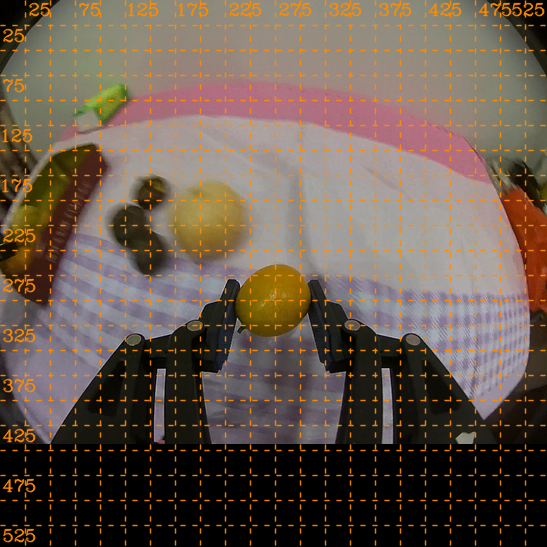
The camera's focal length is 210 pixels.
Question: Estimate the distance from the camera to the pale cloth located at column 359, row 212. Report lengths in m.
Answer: Approx. 0.21 meters.

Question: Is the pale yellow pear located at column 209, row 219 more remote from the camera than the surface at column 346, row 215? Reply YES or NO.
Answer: NO.

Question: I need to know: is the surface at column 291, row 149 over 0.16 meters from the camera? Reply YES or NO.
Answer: YES.

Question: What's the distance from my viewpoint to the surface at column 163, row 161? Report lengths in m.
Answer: Approx. 0.24 meters.

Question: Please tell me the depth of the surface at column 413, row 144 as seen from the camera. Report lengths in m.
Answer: Approx. 0.30 meters.

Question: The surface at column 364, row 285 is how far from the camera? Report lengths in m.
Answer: Approx. 0.17 meters.

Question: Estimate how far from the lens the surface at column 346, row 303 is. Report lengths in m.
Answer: Approx. 0.16 meters.

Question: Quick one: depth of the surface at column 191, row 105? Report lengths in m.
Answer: Approx. 0.32 meters.

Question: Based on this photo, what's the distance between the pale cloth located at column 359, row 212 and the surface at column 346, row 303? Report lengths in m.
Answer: Approx. 0.10 meters.

